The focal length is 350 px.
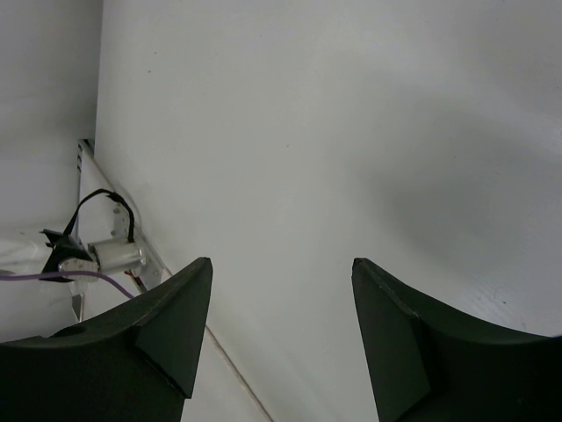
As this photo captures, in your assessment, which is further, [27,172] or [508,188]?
[27,172]

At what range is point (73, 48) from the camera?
2.246 ft

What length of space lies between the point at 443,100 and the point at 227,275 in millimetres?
340

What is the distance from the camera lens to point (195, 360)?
0.123m

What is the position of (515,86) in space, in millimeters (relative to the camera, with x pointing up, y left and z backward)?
(81, -143, -214)

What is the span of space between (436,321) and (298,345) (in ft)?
1.120

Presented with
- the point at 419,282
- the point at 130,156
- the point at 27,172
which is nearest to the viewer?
the point at 419,282

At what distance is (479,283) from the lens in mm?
249

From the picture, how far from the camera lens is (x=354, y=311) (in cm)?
33.2

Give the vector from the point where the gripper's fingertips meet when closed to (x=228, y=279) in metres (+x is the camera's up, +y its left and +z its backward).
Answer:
(-0.065, 0.077, -0.323)

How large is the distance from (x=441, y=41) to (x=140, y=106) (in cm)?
48.3

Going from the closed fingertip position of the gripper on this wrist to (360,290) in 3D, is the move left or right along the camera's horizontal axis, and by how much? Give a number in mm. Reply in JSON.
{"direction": "right", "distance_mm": 32}

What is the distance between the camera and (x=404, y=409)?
0.088m

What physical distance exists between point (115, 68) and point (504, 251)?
0.655 metres

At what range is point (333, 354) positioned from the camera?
1.183 ft

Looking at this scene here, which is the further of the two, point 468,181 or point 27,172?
point 27,172

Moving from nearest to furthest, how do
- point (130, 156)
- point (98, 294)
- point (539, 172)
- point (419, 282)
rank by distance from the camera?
point (539, 172) → point (419, 282) → point (130, 156) → point (98, 294)

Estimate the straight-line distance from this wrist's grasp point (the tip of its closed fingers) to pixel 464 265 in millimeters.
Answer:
171

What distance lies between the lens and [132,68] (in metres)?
0.566

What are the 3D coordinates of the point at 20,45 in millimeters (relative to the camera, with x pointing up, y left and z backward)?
(313, 492, -631)

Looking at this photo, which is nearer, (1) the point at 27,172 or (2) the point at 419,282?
(2) the point at 419,282

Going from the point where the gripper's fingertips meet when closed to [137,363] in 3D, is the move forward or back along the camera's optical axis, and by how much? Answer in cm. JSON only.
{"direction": "back", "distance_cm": 7.3}

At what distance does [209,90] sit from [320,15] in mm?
182

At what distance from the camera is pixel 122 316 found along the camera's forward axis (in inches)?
3.37

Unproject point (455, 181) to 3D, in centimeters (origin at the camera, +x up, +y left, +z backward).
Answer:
(2.4, -12.2, -24.9)

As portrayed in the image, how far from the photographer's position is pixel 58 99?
2.389ft

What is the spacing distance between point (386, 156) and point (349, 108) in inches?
2.17
